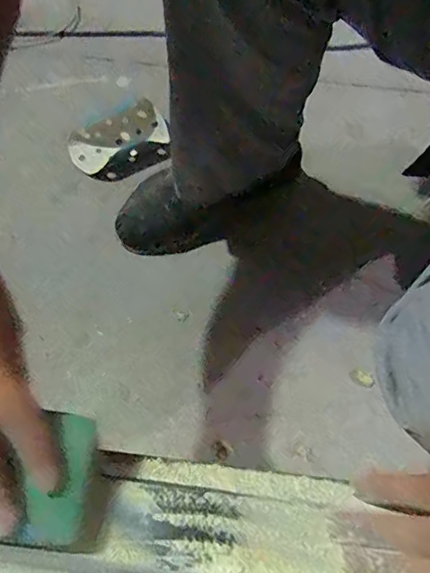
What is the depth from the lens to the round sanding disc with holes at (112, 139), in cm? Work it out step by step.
Edges: (76, 167), (167, 121)
Physical size across the line of sight ≈ 14.8 cm
Size in the image = √((167 - 76)² + (167 - 121)²) = 102 px
Focal length ≈ 500 px
Distance = focal length · physical size / size in the image = 500 · 14.8 / 102 = 72.5 cm
